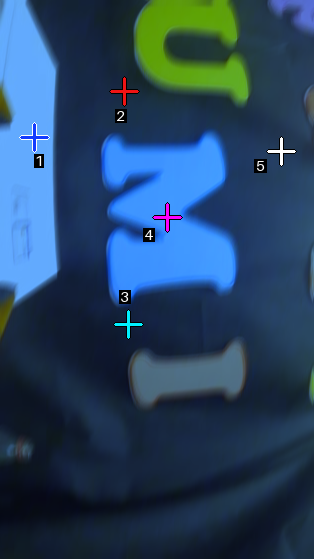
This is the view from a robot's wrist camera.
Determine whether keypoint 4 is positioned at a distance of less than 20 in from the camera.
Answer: no
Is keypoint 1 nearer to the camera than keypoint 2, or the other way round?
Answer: The nearer one is keypoint 1.
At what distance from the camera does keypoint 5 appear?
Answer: Roughly 26.9 in.
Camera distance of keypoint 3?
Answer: Keypoint 3 sits about 26.2 in away.
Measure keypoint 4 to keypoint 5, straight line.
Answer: It's about 14.2 in.
